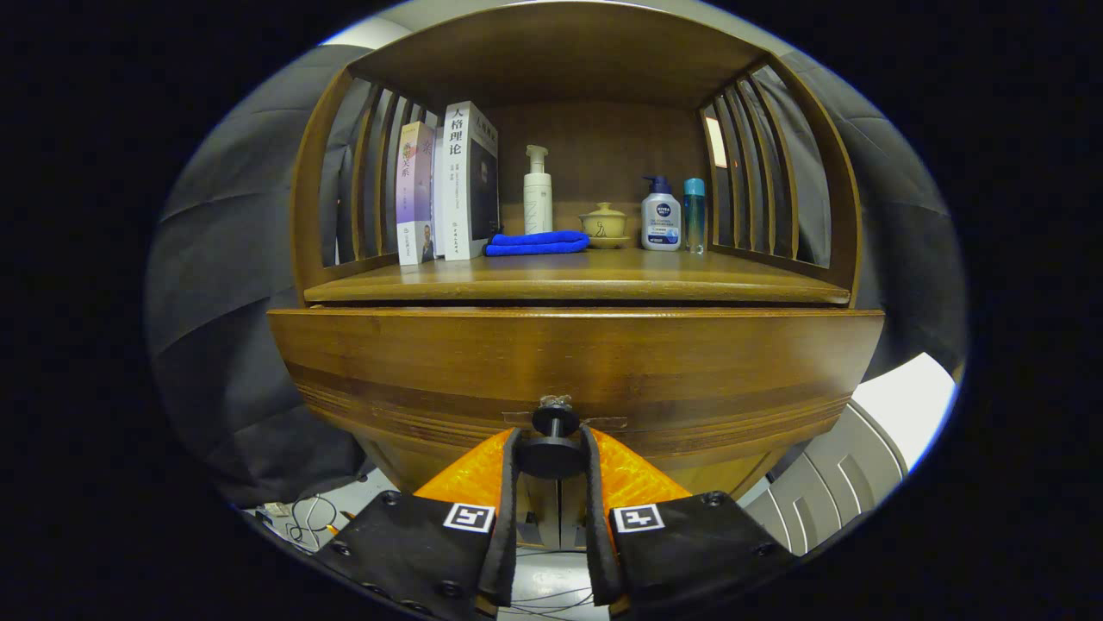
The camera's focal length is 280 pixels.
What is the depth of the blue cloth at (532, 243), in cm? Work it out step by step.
True size ≈ 13.3 cm
Edge pixels: (486, 245), (589, 241)
Size in the image = √((589 - 486)² + (245 - 241)²) = 103 px
Distance from the camera = focal length × true size / size in the image = 280 × 13.3 / 103 = 36.2 cm
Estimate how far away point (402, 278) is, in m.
0.211
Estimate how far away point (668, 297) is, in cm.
17.8
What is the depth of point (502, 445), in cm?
11.7
